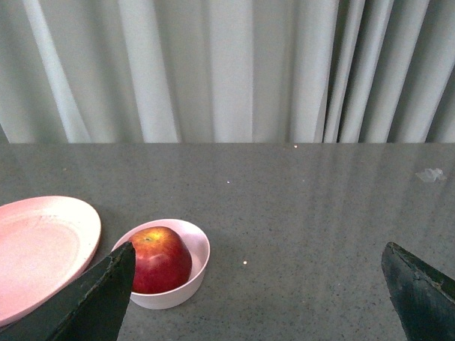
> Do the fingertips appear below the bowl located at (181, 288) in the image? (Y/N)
N
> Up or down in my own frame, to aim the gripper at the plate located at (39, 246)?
down
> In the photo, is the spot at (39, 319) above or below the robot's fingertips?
below
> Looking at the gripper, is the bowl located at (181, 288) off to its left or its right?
left
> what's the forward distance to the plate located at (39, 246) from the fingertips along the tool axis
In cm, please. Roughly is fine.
25 cm
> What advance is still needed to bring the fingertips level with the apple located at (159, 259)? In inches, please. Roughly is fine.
7 in
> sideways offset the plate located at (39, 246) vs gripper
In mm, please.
291 mm to the left
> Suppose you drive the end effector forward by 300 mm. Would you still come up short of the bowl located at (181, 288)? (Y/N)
N
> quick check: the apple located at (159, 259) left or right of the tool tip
left
